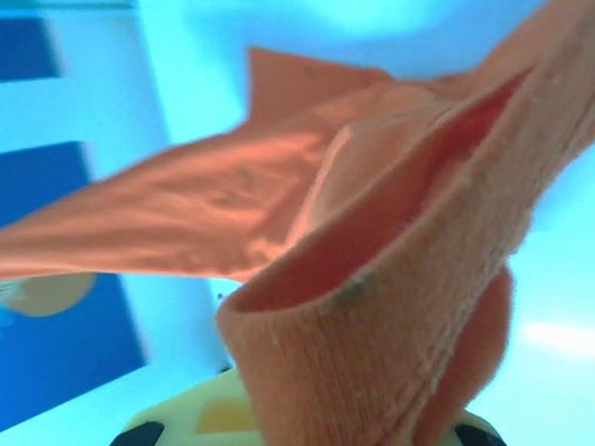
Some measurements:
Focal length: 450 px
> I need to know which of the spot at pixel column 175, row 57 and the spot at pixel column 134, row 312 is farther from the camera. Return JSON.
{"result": "spot at pixel column 134, row 312"}
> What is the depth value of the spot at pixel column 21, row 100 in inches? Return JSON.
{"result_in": 27.5}
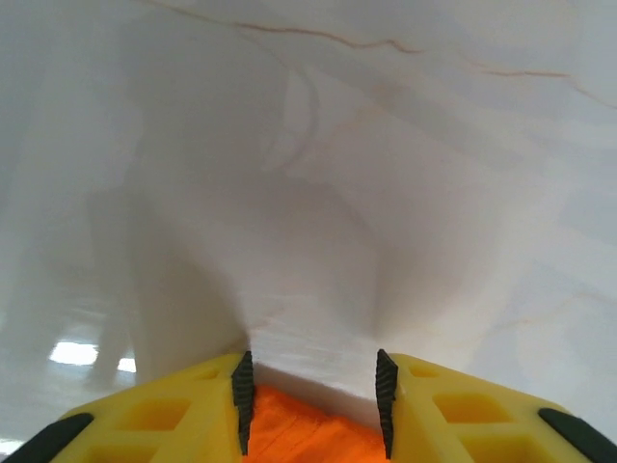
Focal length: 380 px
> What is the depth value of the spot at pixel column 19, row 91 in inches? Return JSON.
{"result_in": 2.5}
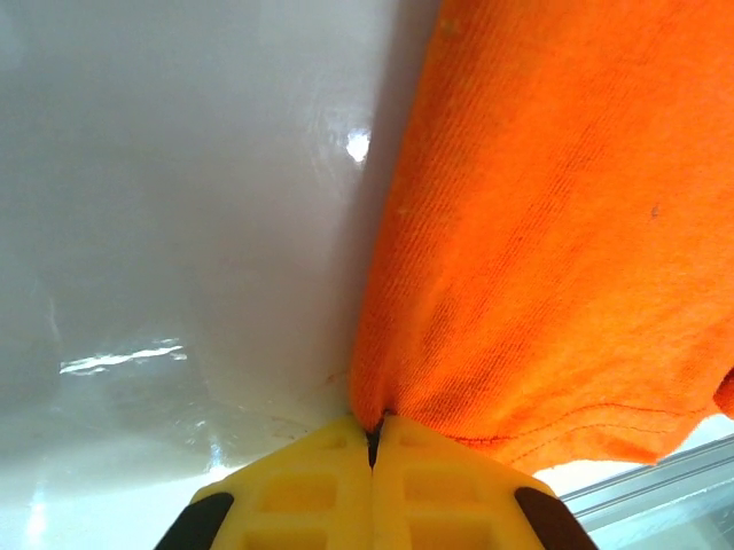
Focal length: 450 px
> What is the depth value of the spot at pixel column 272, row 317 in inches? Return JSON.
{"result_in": 2.9}
